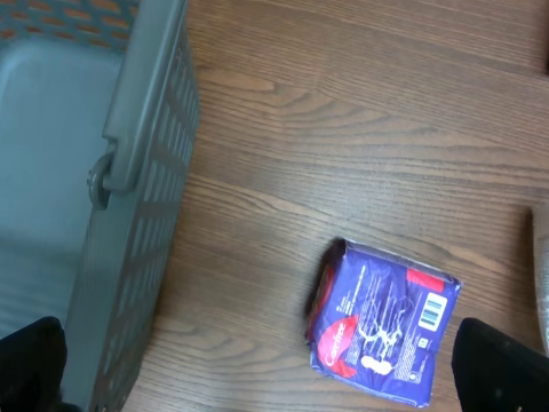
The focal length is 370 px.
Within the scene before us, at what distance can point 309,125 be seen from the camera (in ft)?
1.372

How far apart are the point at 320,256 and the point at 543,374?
34.6 cm

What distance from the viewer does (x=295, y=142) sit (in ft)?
1.369

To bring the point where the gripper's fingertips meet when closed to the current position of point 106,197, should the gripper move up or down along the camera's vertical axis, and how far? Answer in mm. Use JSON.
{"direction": "up", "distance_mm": 37}

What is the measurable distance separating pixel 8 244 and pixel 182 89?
0.972 feet

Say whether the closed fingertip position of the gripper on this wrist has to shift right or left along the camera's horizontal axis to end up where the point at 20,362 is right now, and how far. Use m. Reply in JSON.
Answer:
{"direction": "left", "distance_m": 0.047}

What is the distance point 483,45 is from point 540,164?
0.146 m

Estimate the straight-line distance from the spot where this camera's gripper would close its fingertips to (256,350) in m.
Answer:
0.338

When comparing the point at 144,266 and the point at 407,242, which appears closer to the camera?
the point at 144,266

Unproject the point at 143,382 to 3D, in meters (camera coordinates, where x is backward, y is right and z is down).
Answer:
(-0.404, -0.147, 0.198)

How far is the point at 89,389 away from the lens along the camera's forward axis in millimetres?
138

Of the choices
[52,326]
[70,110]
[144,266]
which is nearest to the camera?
[52,326]

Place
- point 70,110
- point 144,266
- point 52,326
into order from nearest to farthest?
point 52,326
point 144,266
point 70,110

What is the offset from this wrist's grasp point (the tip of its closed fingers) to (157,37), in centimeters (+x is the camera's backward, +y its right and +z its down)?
(-3.9, -3.7, -9.6)

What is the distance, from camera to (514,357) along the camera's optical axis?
0.244ft

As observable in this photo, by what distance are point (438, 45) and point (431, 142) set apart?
0.110m

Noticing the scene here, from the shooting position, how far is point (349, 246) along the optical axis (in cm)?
36.7

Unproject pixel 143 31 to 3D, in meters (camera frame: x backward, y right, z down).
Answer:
(-0.133, -0.048, -0.064)

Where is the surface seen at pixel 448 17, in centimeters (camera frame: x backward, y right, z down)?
(-42.5, 19.5, -21.1)

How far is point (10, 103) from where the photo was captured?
1.318ft

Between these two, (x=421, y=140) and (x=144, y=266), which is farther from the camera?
(x=421, y=140)

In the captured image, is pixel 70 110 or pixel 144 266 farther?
pixel 70 110

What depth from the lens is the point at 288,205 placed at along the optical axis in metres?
0.414

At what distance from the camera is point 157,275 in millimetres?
341

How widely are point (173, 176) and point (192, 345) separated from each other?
208 millimetres

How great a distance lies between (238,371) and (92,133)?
312 mm

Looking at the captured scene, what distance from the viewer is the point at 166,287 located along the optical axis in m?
0.408
